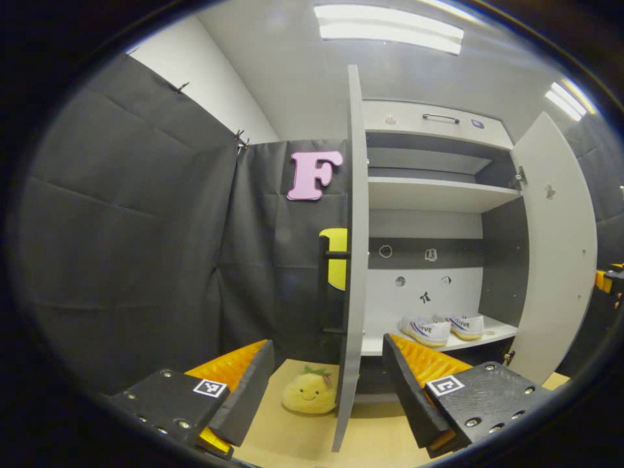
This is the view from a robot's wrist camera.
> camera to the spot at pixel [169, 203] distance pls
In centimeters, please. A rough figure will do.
Roughly 75 cm
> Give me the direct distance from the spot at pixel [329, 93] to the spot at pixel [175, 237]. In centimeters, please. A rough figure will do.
Roughly 193 cm
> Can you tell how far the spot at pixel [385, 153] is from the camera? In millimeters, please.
Roughly 609 mm
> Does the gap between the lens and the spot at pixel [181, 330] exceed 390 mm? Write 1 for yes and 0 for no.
1
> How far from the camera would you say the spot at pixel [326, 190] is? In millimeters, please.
Roughly 1094 mm
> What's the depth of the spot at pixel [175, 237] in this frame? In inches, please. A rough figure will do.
Roughly 30 in
